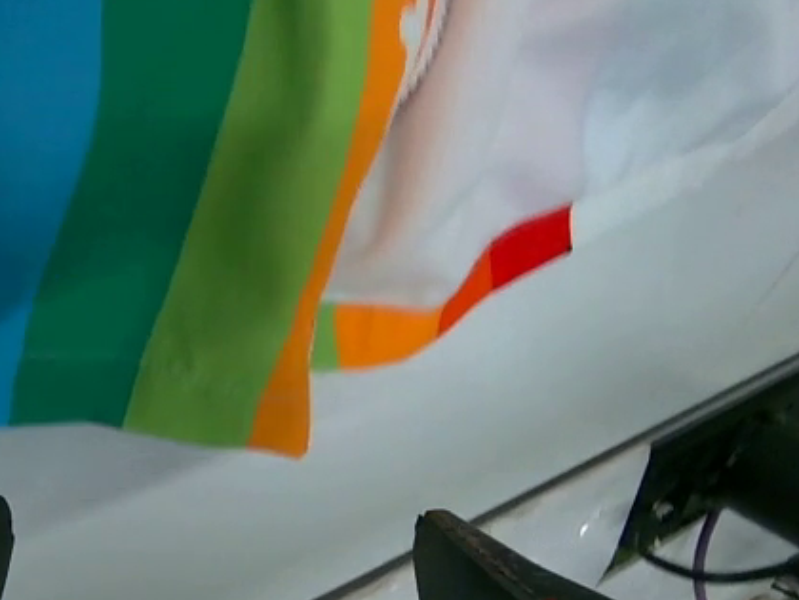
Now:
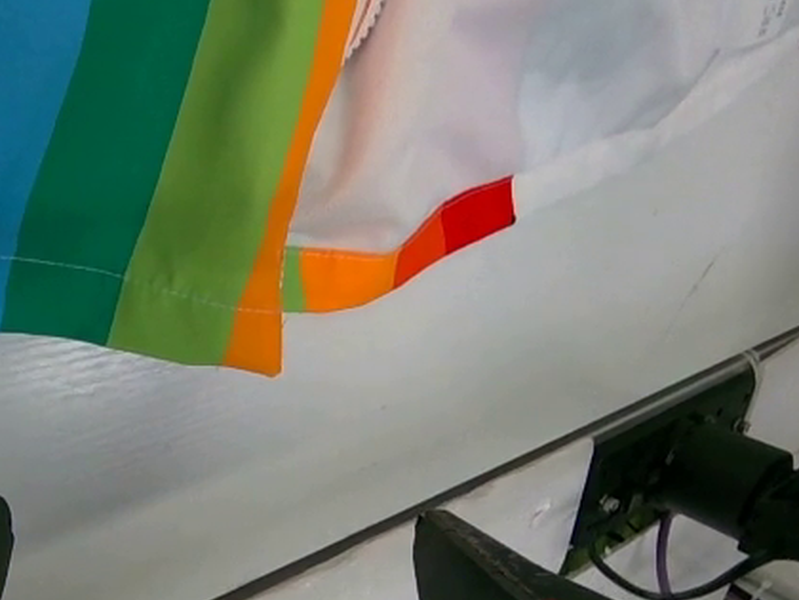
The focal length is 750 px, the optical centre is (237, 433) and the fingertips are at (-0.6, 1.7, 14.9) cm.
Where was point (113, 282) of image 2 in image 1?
[128, 366]
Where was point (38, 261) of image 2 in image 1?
[47, 357]
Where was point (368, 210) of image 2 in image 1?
[409, 270]
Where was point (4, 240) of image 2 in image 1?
[8, 345]
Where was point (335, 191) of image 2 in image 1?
[375, 248]
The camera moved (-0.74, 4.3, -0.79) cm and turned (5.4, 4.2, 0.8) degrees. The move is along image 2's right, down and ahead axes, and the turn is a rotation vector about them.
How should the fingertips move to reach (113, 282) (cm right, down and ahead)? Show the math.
Same point in image 1: (128, 366)
Lens distortion: small
Without the rotation = (128, 366) rotated by (-5.4, -4.2, -0.8) degrees = (71, 438)
Shift in y = 438 - 282 = 156 px
Pixels from centre = 438 - 433 = 5 px
Depth = (focal length * move down - pixels from centre * move ahead) / shift = (750 * 4.3 - 5 * (-0.79)) / 156 = (3225 - (-3.95)) / 156 = 3228.95 / 156 = 20.7 cm
Right of the camera = (x - centre x) * depth / focal length = (113 - 237) * 20.7 / 750 = -3.4 cm
Down from the camera = (y - centre y) * depth / focal length = (282 - 433) * 20.7 / 750 = -4.2 cm
Offset = (right, down, depth) - fingertips = (-3.4, -4.2, 20.7) - (-0.6, 1.7, 14.9) = (-2.8, -5.9, 5.8) cm
Between the fingers? no
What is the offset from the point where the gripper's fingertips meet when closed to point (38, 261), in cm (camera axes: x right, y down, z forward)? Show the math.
Same point in image 1: (47, 357)
Lens distortion: small
Without the rotation = (47, 357) rotated by (-5.4, -4.2, -0.8) degrees = (-12, 430)
Shift in y = 430 - 261 = 169 px
Pixels from centre = 430 - 433 = -3 px
Depth = (focal length * move down - pixels from centre * move ahead) / shift = (750 * 4.3 - (-3) * (-0.79)) / 169 = (3225 - 2.37) / 169 = 3222.63 / 169 = 19.1 cm
Right of the camera = (x - centre x) * depth / focal length = (38 - 237) * 19.1 / 750 = -5.1 cm
Down from the camera = (y - centre y) * depth / focal length = (261 - 433) * 19.1 / 750 = -4.4 cm
Offset = (right, down, depth) - fingertips = (-5.1, -4.4, 19.1) - (-0.6, 1.7, 14.9) = (-4.5, -6.1, 4.2) cm
Between the fingers? no
